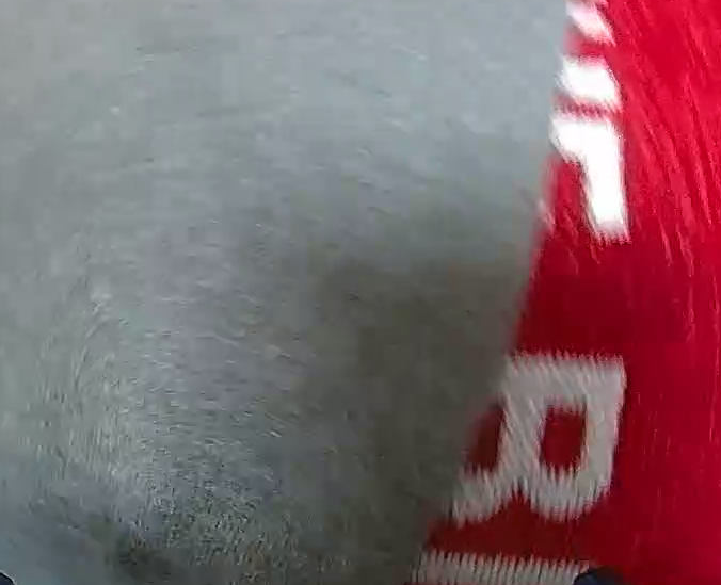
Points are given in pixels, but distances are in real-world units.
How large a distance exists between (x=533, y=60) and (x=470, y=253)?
0.064m

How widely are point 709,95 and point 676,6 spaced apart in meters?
0.039

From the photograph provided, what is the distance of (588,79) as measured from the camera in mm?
164

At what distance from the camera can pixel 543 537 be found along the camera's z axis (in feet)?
0.437

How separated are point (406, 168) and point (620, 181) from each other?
0.053 meters

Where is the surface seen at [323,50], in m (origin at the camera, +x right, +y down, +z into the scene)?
(-0.009, -0.068, 0.175)

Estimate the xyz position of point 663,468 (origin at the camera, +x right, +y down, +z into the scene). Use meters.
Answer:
(0.069, 0.037, 0.133)

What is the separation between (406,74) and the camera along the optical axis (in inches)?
6.64

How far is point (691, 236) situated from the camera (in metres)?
0.145

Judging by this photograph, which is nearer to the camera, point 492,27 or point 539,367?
point 539,367

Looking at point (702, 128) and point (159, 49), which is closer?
point (702, 128)

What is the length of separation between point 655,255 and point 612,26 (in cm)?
7.4

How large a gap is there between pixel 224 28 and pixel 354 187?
74 mm

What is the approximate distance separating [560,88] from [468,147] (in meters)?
0.033

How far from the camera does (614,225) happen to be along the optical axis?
0.148m

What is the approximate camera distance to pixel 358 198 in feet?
0.502

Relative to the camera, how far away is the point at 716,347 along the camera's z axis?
13.7 centimetres

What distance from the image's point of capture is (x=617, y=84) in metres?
0.163

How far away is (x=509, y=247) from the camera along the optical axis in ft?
0.479

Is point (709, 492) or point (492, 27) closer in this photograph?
point (709, 492)

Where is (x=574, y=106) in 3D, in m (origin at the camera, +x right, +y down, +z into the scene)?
(0.056, -0.050, 0.161)
